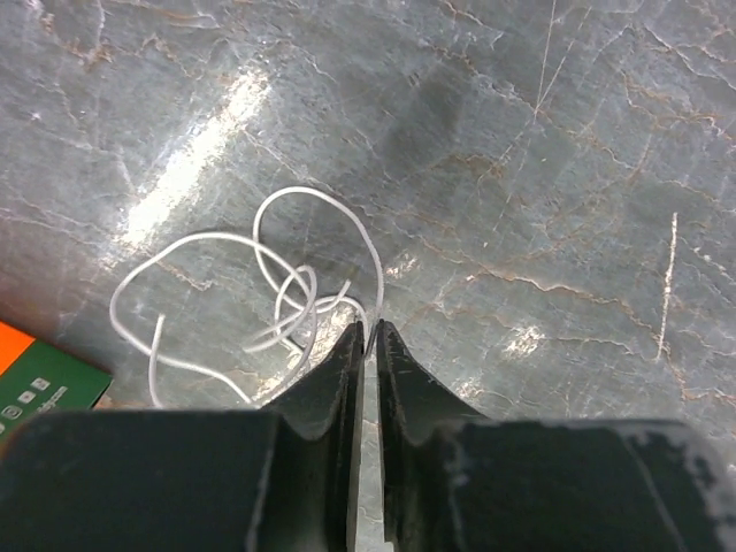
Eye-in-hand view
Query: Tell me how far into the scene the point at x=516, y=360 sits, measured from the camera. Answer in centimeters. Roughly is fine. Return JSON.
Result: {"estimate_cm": 19}
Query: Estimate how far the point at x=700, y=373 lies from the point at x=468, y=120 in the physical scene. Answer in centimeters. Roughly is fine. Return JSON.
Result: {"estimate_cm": 17}
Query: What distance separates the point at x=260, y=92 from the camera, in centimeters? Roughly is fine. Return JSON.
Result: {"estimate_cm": 15}
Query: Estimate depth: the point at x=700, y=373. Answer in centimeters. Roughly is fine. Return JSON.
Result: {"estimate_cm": 21}
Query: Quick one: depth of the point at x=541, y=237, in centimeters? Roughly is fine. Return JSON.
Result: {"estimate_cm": 18}
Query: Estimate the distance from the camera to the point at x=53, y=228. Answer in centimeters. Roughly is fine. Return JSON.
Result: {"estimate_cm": 15}
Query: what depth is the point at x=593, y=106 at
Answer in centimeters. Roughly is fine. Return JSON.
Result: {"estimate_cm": 16}
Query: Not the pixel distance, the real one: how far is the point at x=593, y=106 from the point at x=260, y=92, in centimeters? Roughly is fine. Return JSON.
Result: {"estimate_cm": 12}
